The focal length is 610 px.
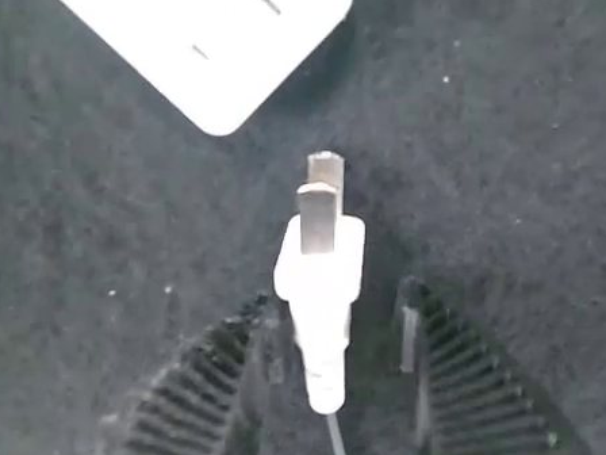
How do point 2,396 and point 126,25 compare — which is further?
point 2,396

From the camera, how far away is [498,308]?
12.6 cm

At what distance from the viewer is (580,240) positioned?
0.388 feet

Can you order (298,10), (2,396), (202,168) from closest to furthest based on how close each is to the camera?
1. (298,10)
2. (202,168)
3. (2,396)

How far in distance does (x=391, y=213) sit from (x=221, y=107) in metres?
0.042

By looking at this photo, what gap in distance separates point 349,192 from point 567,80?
0.145 feet

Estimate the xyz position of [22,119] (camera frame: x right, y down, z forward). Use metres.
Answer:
(-0.051, -0.020, 0.117)

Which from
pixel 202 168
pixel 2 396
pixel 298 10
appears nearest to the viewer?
pixel 298 10

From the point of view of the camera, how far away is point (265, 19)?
8.6cm

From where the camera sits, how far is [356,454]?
0.144 meters

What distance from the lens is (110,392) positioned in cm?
14.0

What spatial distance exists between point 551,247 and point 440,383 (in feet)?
0.137

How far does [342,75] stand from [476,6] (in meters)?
0.025

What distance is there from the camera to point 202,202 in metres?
0.121

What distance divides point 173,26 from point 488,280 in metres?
0.077

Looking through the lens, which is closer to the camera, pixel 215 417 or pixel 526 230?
pixel 215 417

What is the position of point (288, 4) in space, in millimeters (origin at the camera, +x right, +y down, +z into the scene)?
(-2, -31, 85)

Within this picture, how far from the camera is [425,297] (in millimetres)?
117

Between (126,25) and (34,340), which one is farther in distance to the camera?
(34,340)

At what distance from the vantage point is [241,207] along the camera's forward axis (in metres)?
0.121

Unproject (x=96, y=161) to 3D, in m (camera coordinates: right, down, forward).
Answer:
(-0.039, -0.012, 0.119)

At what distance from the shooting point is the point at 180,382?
3.94 inches
